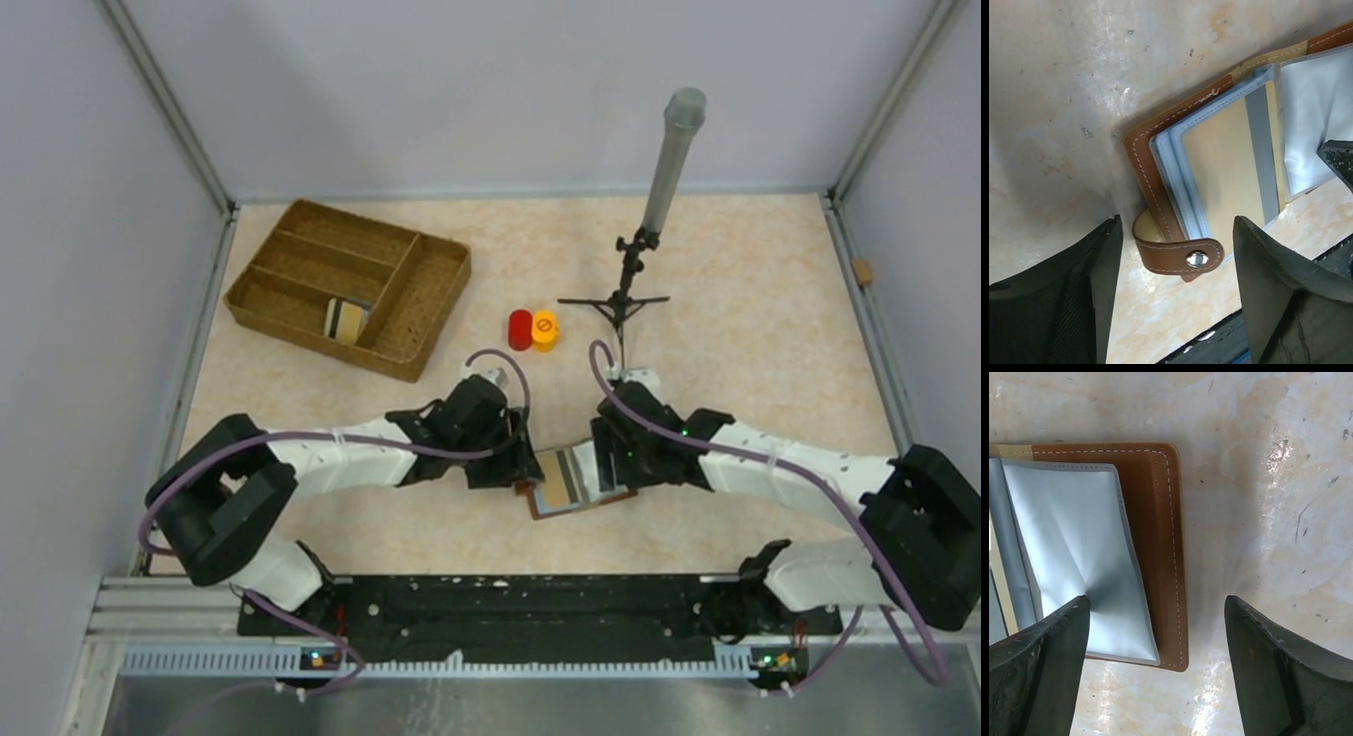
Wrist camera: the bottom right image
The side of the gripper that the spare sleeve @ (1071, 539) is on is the left.
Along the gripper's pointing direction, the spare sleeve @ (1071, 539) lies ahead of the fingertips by 1.5 cm.
